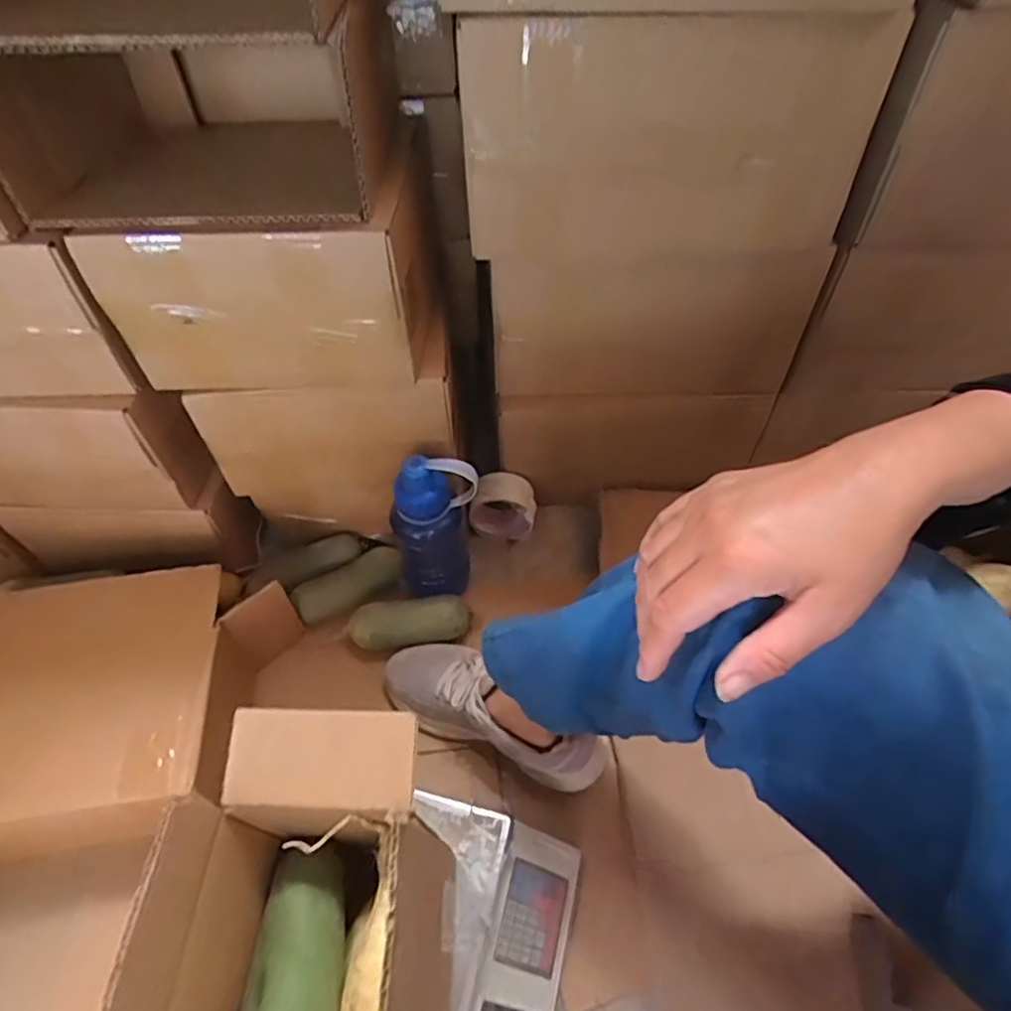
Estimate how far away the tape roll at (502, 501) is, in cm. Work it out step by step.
Endpoints: (507, 471), (507, 540)
Actual size ≈ 9.4 cm
Size in pixels = 540 - 471 = 69 px
Focal length ≈ 620 px
Distance from the camera = focal length × actual size / size in pixels = 620 × 9.4 / 69 = 84.5 cm
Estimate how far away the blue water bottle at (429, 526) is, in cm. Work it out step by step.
Endpoints: (436, 458), (423, 598)
Actual size ≈ 16.3 cm
Size in pixels = √((436 - 423)² + (598 - 458)²) = 141 px
Distance from the camera = focal length × actual size / size in pixels = 620 × 16.3 / 141 = 71.7 cm
